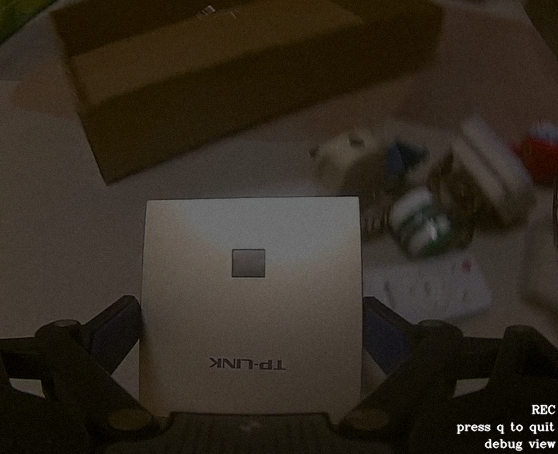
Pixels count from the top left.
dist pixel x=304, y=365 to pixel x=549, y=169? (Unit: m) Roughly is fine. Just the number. 0.26
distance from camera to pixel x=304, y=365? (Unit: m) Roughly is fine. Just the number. 0.13
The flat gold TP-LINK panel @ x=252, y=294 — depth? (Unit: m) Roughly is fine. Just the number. 0.14
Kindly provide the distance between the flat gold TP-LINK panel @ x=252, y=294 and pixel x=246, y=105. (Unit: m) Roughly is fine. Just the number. 0.18
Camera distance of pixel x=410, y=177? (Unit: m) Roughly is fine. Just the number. 0.28
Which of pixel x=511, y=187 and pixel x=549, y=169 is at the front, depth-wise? pixel x=511, y=187
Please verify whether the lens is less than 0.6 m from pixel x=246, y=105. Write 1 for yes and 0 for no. 1
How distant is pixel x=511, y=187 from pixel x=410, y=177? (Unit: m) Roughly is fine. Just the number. 0.08
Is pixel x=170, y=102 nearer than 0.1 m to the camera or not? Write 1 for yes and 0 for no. 0
